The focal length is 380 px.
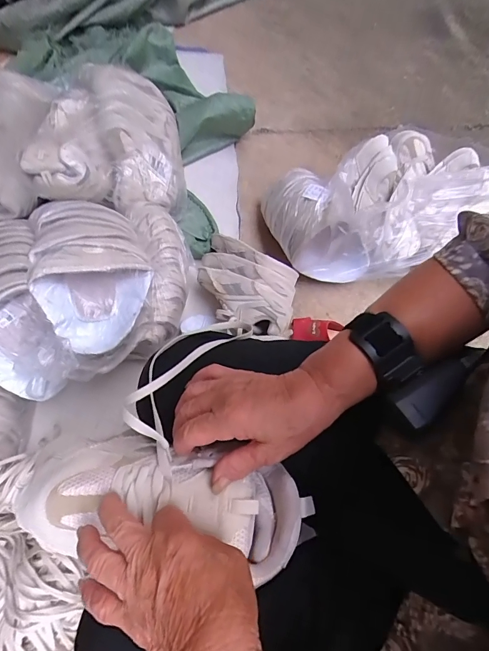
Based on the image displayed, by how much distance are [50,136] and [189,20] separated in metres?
0.92

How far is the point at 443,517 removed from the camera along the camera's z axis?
0.836ft

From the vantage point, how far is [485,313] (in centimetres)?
28.3

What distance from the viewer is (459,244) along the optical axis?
288mm

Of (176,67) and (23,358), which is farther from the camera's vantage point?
(176,67)

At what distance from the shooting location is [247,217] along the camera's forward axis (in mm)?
944

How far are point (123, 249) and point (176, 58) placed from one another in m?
0.91

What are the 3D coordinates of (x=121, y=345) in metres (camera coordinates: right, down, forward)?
(-0.202, 0.034, 0.618)

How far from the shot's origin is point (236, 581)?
22.7cm

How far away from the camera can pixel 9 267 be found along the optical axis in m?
0.66

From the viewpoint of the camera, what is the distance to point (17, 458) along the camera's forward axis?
60.3cm

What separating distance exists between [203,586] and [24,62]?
1392mm

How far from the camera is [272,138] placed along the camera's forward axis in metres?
1.11

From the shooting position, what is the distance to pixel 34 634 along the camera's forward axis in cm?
48.6

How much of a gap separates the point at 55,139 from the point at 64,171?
0.260 feet

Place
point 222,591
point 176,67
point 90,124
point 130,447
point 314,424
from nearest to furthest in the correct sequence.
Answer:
point 222,591
point 314,424
point 130,447
point 90,124
point 176,67

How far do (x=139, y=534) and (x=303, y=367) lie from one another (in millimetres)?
169

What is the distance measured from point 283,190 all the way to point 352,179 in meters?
0.17

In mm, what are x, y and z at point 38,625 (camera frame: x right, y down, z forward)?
(-266, 389, 483)

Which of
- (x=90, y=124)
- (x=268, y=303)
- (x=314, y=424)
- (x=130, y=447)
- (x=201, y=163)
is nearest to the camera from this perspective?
(x=314, y=424)

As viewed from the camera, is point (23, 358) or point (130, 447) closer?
point (130, 447)

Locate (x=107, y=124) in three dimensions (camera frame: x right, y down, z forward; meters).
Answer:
(-0.290, -0.427, 0.804)

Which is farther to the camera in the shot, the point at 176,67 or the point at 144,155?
the point at 176,67
